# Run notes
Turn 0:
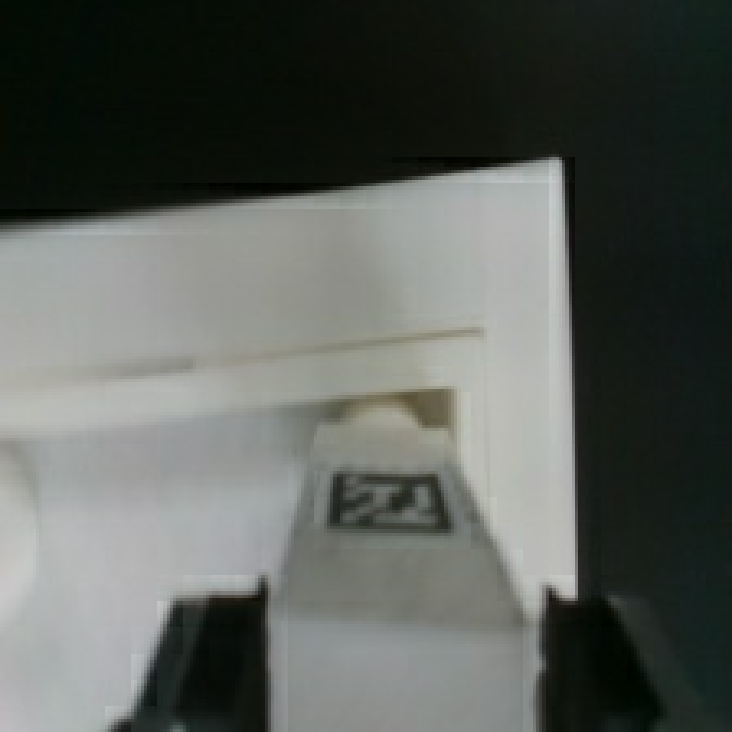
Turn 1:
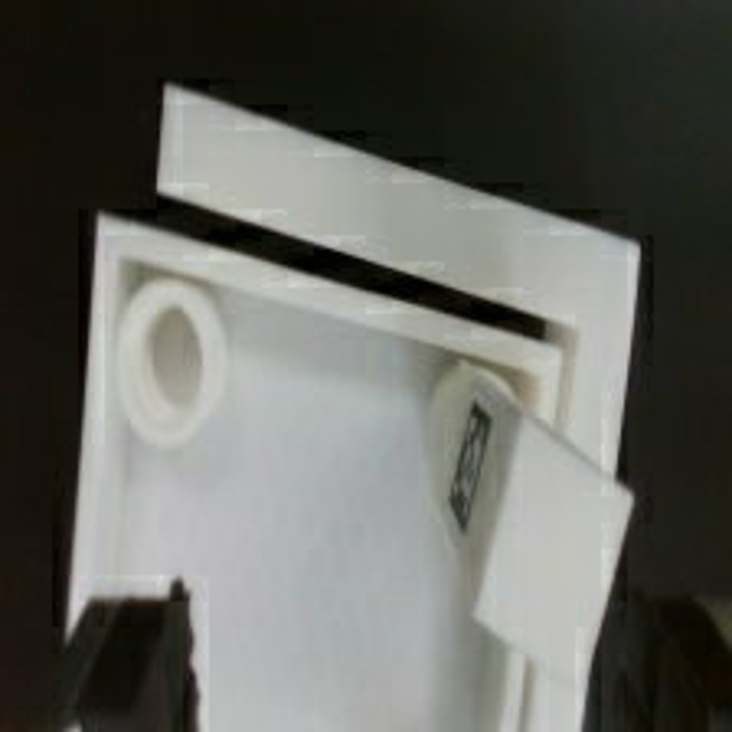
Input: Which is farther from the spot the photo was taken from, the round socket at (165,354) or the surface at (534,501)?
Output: round socket at (165,354)
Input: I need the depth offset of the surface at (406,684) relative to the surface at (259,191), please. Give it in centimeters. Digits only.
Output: 3.7
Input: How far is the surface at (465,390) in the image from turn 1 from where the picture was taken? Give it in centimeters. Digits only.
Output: 17.7
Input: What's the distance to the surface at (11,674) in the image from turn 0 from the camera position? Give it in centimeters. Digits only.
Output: 15.0
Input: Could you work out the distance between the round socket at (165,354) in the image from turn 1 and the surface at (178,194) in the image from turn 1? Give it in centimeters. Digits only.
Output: 4.0
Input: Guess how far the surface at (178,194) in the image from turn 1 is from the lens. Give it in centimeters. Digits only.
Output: 18.0
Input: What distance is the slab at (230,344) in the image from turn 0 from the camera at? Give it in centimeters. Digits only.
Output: 12.2
